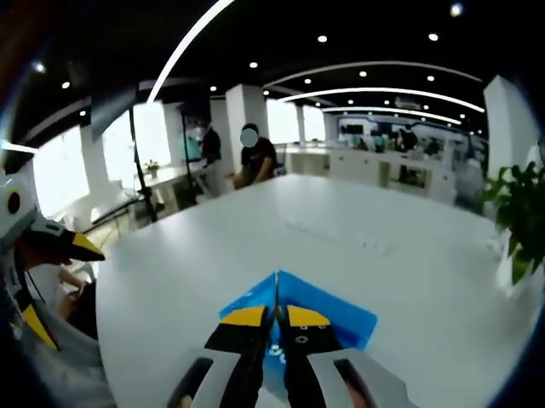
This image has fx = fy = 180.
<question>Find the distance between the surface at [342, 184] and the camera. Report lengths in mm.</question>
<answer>903 mm.</answer>
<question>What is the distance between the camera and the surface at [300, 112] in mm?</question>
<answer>5000 mm.</answer>
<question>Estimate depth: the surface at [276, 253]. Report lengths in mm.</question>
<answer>406 mm.</answer>
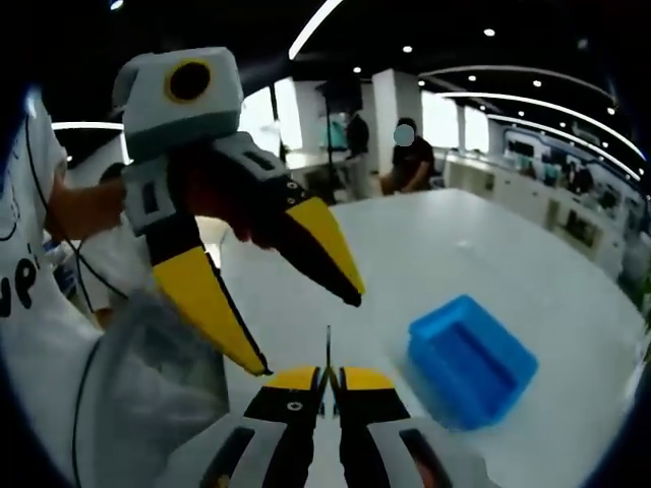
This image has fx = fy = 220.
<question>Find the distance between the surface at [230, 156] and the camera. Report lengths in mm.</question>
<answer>97 mm.</answer>
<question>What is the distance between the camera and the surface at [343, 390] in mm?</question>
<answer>78 mm.</answer>
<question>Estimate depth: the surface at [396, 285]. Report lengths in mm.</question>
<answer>396 mm.</answer>
